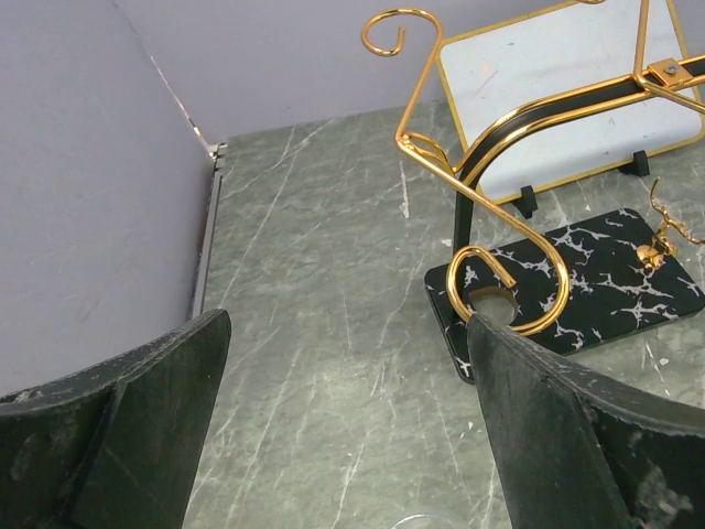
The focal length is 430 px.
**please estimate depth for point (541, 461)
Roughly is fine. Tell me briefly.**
Point (541, 461) sits about 9 cm away.

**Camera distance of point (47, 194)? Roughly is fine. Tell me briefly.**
Close to 38 cm.

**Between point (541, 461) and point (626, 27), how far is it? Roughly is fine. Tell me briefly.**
62 cm

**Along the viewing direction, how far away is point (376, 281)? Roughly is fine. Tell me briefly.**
That's 53 cm.

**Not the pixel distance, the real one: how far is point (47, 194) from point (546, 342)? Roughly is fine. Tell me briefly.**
~50 cm

